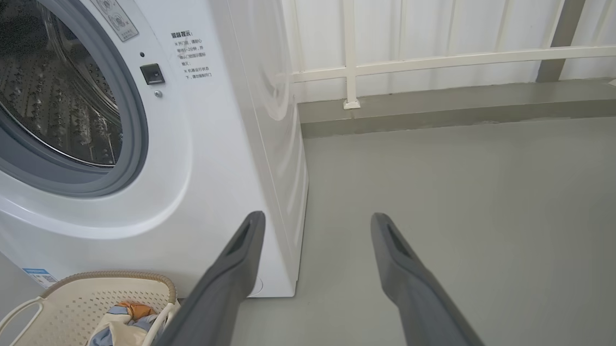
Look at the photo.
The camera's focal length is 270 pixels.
Q1. Kindly provide the distance between the grey-brown post at (566, 24) and the white panelled wall at (424, 13).
[A] 524 mm [B] 279 mm
A1. A

Q2. Give me the depth of the low grey kerb at (451, 97).
[A] 2272 mm [B] 1103 mm
A2. B

Q3. If I'm looking through this camera, how far away is the grey-brown post at (566, 24)?
[A] 451 mm [B] 1943 mm [C] 936 mm
A3. C

